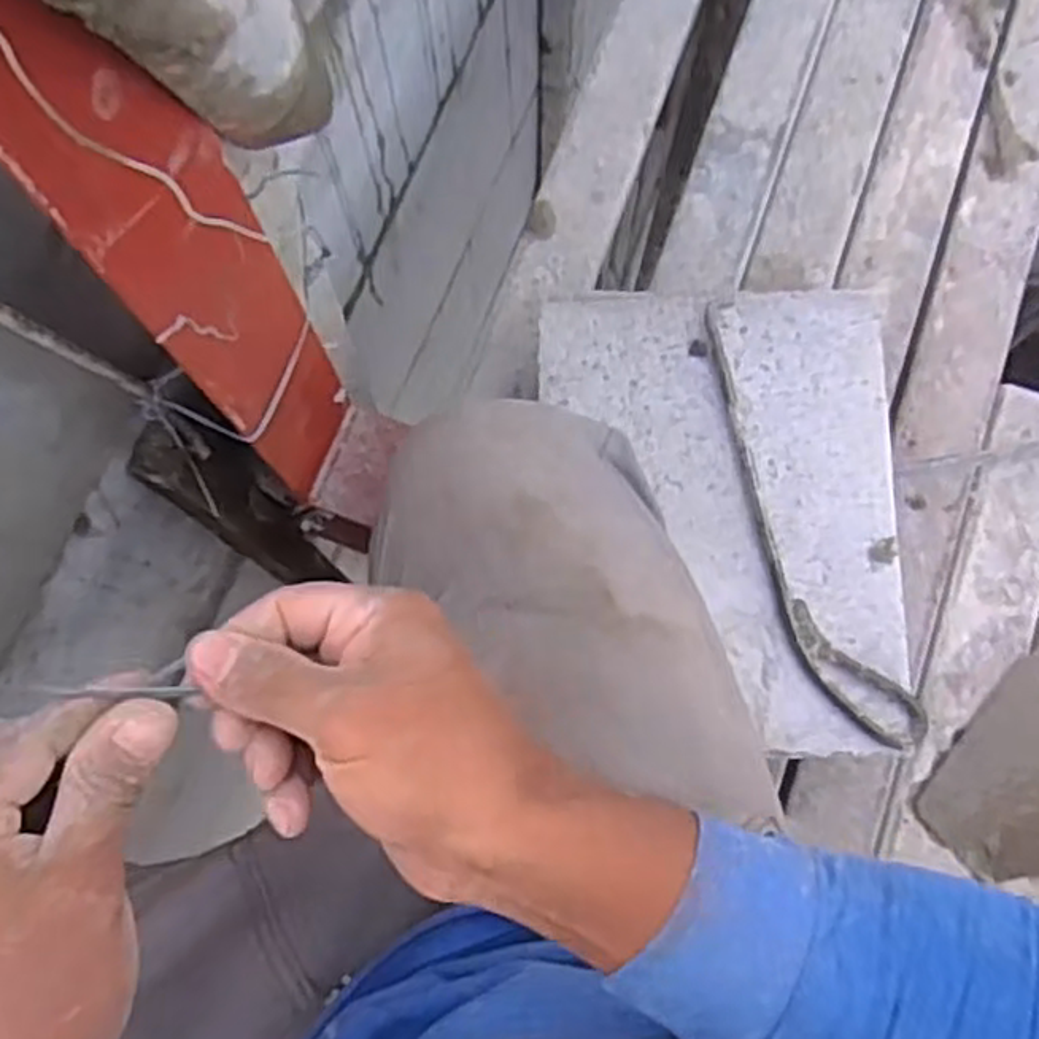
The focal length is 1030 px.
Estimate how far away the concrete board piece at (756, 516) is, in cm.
76.0
